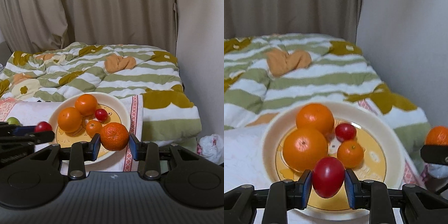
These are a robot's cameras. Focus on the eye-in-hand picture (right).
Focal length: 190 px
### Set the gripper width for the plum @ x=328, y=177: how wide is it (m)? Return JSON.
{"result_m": 0.025}

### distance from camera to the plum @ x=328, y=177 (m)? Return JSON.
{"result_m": 0.139}

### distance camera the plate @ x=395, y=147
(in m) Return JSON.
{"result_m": 0.267}

